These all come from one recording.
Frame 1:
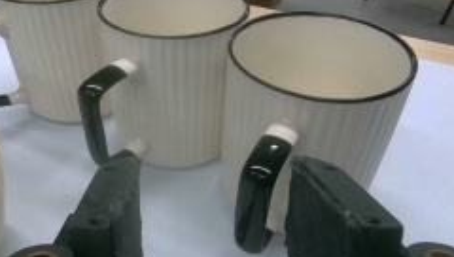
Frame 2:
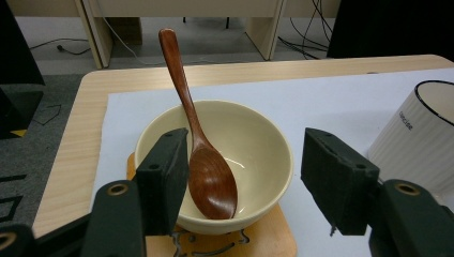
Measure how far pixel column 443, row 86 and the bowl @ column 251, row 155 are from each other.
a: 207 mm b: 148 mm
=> a
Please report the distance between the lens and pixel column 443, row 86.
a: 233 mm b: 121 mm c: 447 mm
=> a
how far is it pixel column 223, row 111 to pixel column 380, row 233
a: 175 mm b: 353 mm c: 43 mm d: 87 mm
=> a
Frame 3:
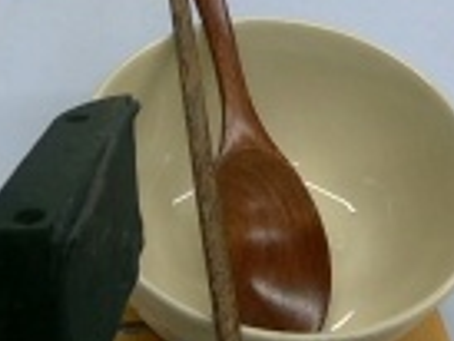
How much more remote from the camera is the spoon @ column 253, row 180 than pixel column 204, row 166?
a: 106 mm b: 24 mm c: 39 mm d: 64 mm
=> c
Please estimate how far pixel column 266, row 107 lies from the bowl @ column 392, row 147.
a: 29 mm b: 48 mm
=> b
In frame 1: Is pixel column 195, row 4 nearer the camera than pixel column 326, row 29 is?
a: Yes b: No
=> b
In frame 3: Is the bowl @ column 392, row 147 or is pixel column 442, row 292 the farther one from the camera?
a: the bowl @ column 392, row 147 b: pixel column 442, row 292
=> a
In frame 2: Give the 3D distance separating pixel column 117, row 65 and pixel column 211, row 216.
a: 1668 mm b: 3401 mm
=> a
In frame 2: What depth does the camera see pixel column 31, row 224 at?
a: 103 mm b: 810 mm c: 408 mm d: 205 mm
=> b
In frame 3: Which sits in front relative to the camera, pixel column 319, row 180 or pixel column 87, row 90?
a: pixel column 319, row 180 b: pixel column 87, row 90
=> a
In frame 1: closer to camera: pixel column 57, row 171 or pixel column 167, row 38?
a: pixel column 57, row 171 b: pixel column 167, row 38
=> b
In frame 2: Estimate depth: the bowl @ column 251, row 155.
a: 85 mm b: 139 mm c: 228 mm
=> c
